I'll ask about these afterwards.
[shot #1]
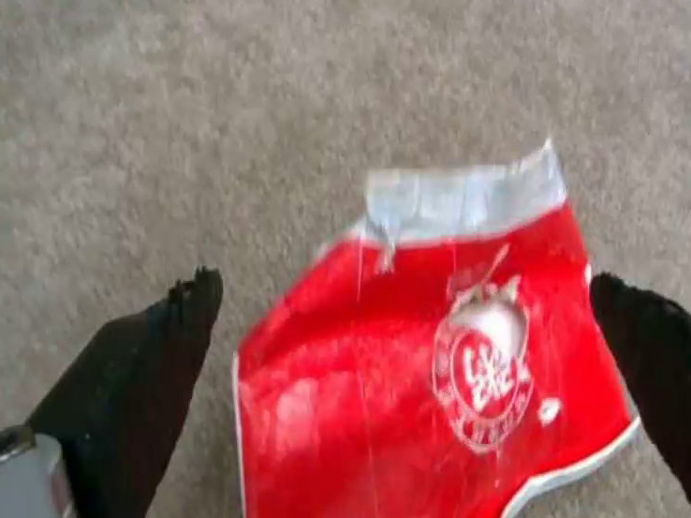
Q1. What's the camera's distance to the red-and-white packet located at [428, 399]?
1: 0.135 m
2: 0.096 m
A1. 1

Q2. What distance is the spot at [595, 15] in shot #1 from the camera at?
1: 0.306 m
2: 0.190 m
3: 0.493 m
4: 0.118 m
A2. 1

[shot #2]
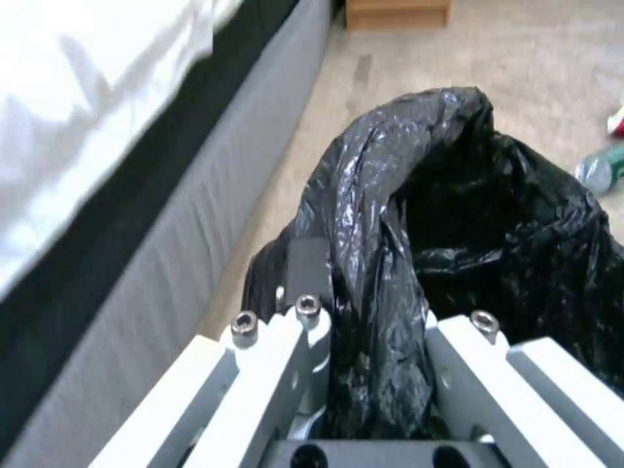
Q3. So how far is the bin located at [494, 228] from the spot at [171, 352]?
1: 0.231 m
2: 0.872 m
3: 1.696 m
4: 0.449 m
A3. 4

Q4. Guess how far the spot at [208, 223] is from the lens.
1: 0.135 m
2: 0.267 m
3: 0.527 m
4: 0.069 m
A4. 3

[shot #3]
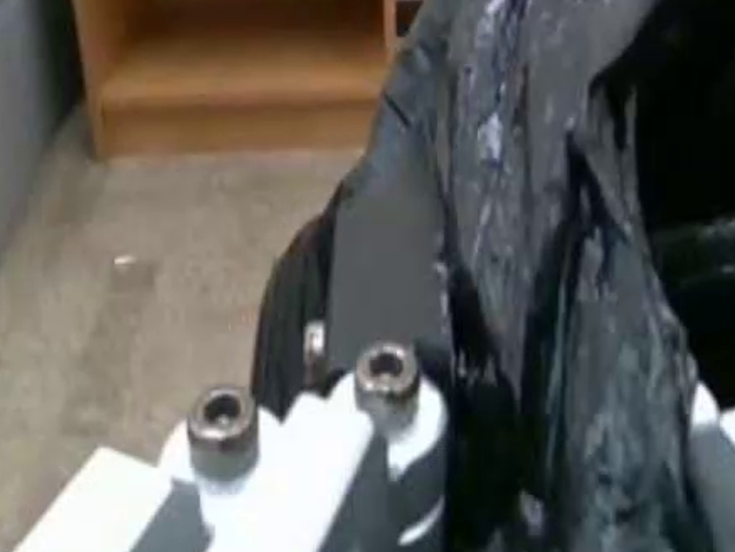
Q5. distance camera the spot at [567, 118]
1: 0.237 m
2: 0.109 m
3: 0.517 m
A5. 2

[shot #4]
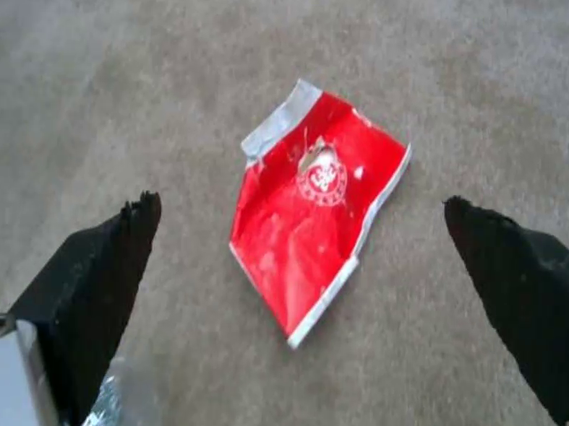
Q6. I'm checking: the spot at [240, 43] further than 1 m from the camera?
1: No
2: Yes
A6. 1

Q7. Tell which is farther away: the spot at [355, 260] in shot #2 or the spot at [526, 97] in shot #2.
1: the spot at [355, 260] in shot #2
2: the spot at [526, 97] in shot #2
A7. 2

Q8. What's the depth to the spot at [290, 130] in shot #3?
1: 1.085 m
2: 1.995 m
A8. 1

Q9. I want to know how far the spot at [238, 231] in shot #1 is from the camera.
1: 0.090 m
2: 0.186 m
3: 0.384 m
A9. 2

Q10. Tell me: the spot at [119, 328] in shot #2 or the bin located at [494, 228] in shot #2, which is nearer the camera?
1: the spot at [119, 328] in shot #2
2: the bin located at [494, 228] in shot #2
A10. 2

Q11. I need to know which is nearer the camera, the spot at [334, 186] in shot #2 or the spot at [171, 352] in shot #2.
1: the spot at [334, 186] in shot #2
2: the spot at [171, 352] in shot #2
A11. 1

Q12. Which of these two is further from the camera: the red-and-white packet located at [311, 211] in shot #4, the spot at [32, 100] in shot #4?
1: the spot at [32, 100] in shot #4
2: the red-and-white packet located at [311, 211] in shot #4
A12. 1

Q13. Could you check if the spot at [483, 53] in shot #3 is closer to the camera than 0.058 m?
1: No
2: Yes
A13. 1

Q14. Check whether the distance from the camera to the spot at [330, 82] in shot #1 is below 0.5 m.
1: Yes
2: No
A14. 1

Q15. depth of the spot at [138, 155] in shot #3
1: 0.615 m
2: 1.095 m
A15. 2

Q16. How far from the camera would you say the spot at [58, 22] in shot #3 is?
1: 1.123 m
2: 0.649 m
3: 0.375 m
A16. 1

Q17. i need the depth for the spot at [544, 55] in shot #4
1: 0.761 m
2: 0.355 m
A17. 2

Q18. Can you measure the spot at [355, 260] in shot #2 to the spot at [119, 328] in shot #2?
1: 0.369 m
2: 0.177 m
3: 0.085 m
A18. 1

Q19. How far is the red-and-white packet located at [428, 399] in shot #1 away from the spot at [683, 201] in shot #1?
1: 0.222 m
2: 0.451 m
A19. 1

